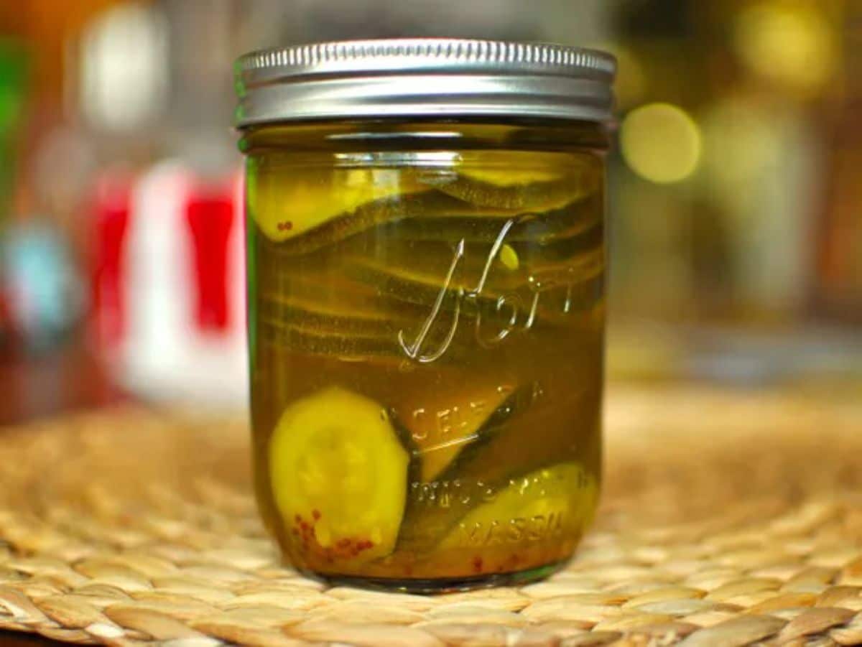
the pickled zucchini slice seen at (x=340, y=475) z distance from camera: 46 cm
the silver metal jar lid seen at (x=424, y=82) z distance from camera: 45 cm
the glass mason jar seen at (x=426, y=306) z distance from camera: 45 cm
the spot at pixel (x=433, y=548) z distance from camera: 46 cm
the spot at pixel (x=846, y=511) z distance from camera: 55 cm
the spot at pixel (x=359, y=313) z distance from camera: 45 cm
